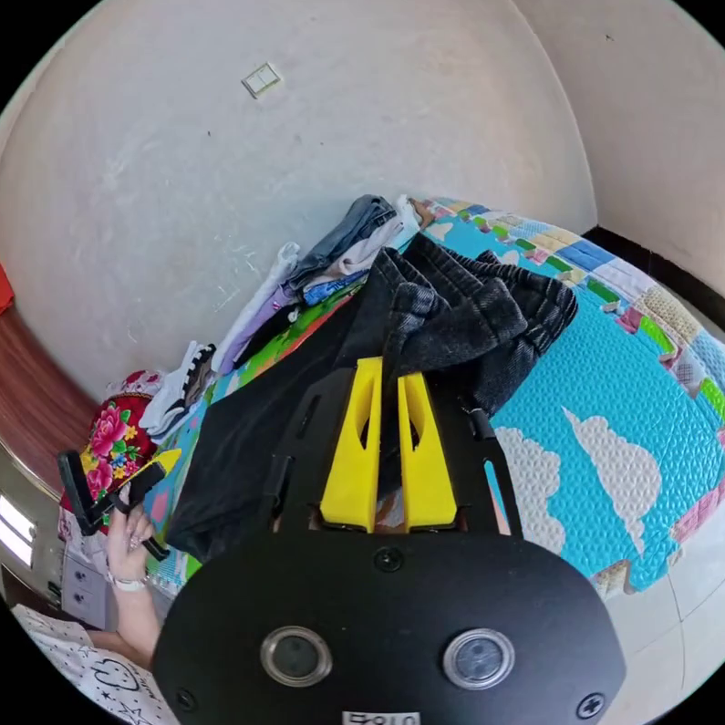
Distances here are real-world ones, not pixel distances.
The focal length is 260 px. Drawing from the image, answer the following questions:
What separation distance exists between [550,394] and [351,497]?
17.8 centimetres

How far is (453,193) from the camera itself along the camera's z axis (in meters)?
0.775

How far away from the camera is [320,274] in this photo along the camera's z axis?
1.971ft

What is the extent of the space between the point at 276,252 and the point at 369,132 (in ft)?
1.710

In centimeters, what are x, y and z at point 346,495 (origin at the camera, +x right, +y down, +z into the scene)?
(-0.5, 3.5, 6.3)

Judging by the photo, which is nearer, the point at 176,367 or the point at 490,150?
the point at 490,150

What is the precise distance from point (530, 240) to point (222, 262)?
3.214 ft

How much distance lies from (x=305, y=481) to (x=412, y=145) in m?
0.975

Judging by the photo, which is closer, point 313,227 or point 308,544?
point 308,544

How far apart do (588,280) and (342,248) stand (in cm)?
47.8

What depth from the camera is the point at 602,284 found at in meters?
0.185

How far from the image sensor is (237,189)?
0.704m

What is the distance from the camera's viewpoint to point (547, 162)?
2.216 ft

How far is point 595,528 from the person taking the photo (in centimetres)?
9.2

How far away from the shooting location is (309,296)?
25.03 inches

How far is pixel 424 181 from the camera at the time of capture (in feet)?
2.445

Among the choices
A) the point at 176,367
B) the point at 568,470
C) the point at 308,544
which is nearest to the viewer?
the point at 308,544

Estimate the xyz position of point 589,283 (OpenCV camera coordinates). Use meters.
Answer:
(0.236, -0.084, 0.194)

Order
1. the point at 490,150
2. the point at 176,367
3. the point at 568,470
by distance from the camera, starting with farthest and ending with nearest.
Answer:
the point at 176,367 → the point at 490,150 → the point at 568,470

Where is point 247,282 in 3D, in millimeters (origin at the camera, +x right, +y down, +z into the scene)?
(-450, -307, 923)

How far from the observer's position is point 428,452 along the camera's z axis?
0.072 meters

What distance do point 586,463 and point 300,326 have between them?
611mm
